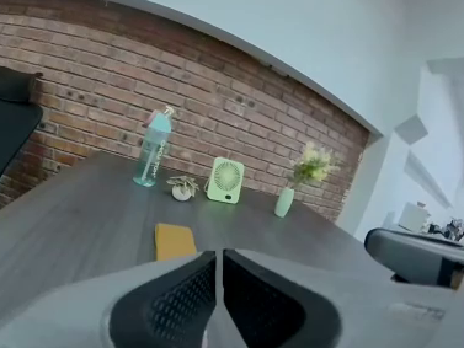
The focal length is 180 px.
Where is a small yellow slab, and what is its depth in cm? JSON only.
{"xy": [174, 240], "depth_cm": 34.7}
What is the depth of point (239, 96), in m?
0.91
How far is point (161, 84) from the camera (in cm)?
79.3
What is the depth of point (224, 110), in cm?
90.6
